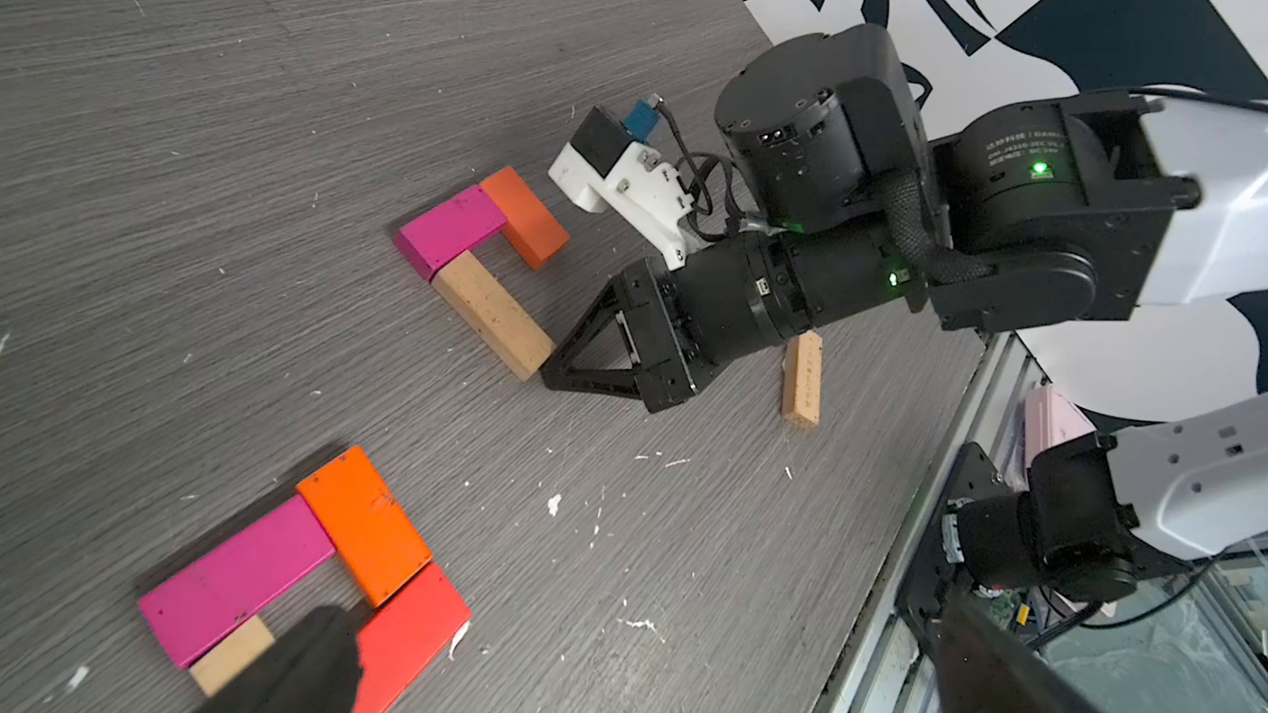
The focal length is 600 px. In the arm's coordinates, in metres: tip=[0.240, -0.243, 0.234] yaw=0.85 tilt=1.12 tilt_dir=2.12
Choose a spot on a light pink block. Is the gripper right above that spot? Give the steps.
Light pink block: pixel (258, 564)
Where the gripper would land: (372, 683)
Offset right in the picture ≈ -0.051 m
Offset up in the picture ≈ 0.037 m
Picture right, in the arm's axes = (cos(yaw), sin(yaw)) = (cos(0.85), sin(0.85)) = (0.660, 0.751)
Picture up, in the arm's axes = (-sin(yaw), cos(yaw)) = (-0.751, 0.660)
Move = offset right × picture right + offset up × picture up = -0.051 × (0.660, 0.751) + 0.037 × (-0.751, 0.660) = (-0.061, -0.014) m
Goal = tip + move = (0.240, -0.243) + (-0.061, -0.014) = (0.179, -0.257) m
Length of the move = √((-0.061)² + (-0.014)²) = 0.063 m
Lined up (within 0.02 m)? 0.063 ≥ 0.02, so no
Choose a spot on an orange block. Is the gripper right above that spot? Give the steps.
Orange block: pixel (348, 496)
Where the gripper would land: (372, 683)
Offset right in the picture ≈ -0.025 m
Offset up in the picture ≈ 0.066 m
Picture right, in the arm's axes = (cos(yaw), sin(yaw)) = (cos(0.85), sin(0.85)) = (0.660, 0.751)
Picture up, in the arm's axes = (-sin(yaw), cos(yaw)) = (-0.751, 0.660)
Move = offset right × picture right + offset up × picture up = -0.025 × (0.660, 0.751) + 0.066 × (-0.751, 0.660) = (-0.066, 0.025) m
Goal = tip + move = (0.240, -0.243) + (-0.066, 0.025) = (0.174, -0.218) m
Length of the move = √((-0.066)² + 0.025²) = 0.071 m
Lined up (within 0.02 m)? 0.071 ≥ 0.02, so no
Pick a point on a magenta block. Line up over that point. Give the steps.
Magenta block: pixel (463, 222)
Where the gripper would land: (372, 683)
Offset right in the picture ≈ 0.003 m
Offset up in the picture ≈ 0.219 m
Picture right, in the arm's axes = (cos(yaw), sin(yaw)) = (cos(0.85), sin(0.85)) = (0.660, 0.751)
Picture up, in the arm's axes = (-sin(yaw), cos(yaw)) = (-0.751, 0.660)
Move = offset right × picture right + offset up × picture up = 0.003 × (0.660, 0.751) + 0.219 × (-0.751, 0.660) = (-0.162, 0.147) m
Goal = tip + move = (0.240, -0.243) + (-0.162, 0.147) = (0.078, -0.096) m
Length of the move = √((-0.162)² + 0.147²) = 0.219 m
Lined up already (within 0.02 m)? 0.219 ≥ 0.02, so no
